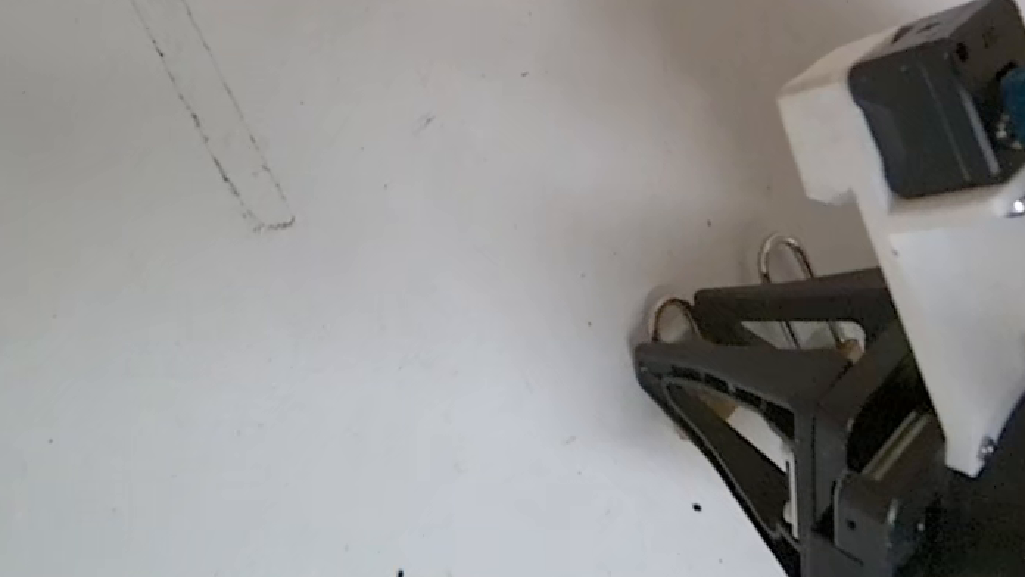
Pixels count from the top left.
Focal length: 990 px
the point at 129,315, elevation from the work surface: 0.0 inches
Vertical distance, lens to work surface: 9.8 inches
